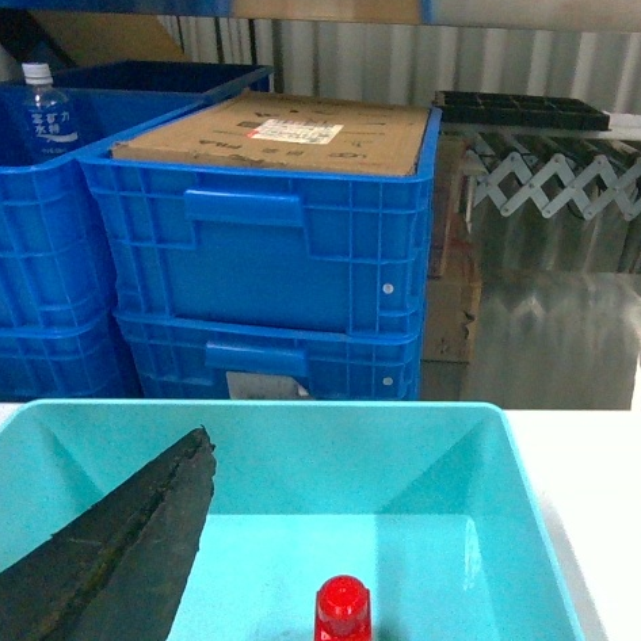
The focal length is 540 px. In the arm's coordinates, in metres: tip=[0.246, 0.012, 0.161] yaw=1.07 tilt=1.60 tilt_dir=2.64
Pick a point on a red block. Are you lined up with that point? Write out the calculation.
Red block: pixel (343, 609)
Spot straight below the gripper: below the image
Offset right in the image ≈ -0.030 m
Offset up in the image ≈ 0.099 m
Image right, in the arm's axes = (cos(yaw), sin(yaw)) = (cos(1.07), sin(1.07)) = (0.480, 0.877)
Image up, in the arm's axes = (-sin(yaw), cos(yaw)) = (-0.877, 0.480)
Move = offset right × image right + offset up × image up = -0.030 × (0.480, 0.877) + 0.099 × (-0.877, 0.480) = (-0.101, 0.021) m
Target = tip + move = (0.246, 0.012) + (-0.101, 0.021) = (0.145, 0.033) m
Length of the move = √((-0.101)² + 0.021²) = 0.103 m
Lined up (within 0.02 m)? 0.103 ≥ 0.02, so no
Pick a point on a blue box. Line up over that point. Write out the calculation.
Blue box: pixel (461, 485)
Spot straight below the gripper: below the image
Offset right in the image ≈ 0.044 m
Offset up in the image ≈ 0.212 m
Image right, in the arm's axes = (cos(yaw), sin(yaw)) = (cos(1.07), sin(1.07)) = (0.480, 0.877)
Image up, in the arm's axes = (-sin(yaw), cos(yaw)) = (-0.877, 0.480)
Move = offset right × image right + offset up × image up = 0.044 × (0.480, 0.877) + 0.212 × (-0.877, 0.480) = (-0.165, 0.140) m
Target = tip + move = (0.246, 0.012) + (-0.165, 0.140) = (0.081, 0.152) m
Length of the move = √((-0.165)² + 0.140²) = 0.216 m
Lined up already (within 0.02 m)? 0.216 ≥ 0.02, so no
